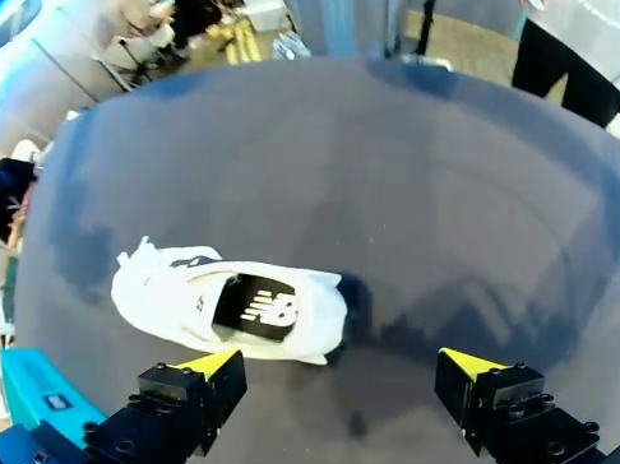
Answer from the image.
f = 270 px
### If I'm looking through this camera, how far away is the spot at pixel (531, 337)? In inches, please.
8.3 inches

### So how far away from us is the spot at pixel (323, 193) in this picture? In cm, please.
30.4 centimetres

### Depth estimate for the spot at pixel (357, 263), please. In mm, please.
275 millimetres

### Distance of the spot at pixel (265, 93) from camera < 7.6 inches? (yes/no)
no

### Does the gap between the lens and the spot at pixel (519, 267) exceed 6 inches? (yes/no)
yes

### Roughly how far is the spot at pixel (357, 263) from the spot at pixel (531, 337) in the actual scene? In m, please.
0.224 metres

